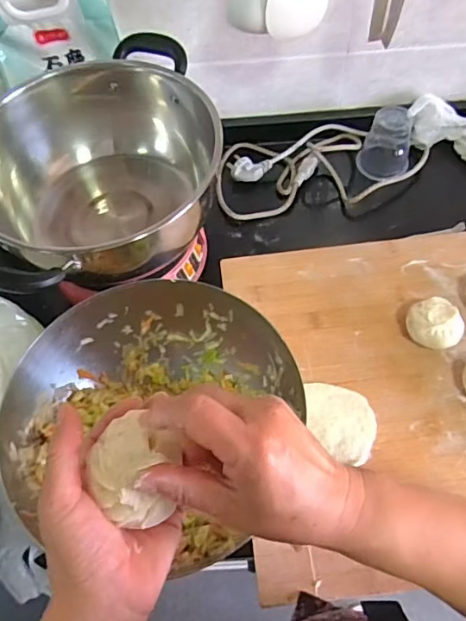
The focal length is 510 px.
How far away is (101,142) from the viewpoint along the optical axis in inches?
23.29

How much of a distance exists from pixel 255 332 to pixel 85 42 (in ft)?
1.426

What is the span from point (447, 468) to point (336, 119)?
50.6 cm

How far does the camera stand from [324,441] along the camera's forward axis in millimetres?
529

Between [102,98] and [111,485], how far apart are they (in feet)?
1.444

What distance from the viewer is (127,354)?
56.8 centimetres

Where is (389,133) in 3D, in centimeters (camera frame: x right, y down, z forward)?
(21.2, -24.0, 69.4)

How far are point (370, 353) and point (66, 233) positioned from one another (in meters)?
0.390

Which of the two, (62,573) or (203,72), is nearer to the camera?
(62,573)

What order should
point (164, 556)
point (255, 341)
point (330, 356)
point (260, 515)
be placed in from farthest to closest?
point (330, 356) → point (255, 341) → point (164, 556) → point (260, 515)

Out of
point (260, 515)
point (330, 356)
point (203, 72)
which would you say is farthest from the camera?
point (203, 72)

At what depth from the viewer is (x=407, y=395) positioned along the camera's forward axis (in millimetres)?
560

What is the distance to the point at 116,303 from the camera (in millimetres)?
540

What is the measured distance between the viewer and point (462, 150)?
74.4 cm

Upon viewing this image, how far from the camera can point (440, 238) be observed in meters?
0.661

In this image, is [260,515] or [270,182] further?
[270,182]

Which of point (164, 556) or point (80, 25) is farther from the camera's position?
point (80, 25)

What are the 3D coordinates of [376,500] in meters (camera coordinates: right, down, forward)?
(0.080, 0.106, 0.281)

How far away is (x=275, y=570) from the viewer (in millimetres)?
482

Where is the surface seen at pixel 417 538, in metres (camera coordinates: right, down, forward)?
(0.100, 0.124, 0.273)

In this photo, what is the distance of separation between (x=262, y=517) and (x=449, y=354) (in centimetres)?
40.2

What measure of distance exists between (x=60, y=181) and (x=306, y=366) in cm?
37.4

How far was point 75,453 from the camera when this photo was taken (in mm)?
284
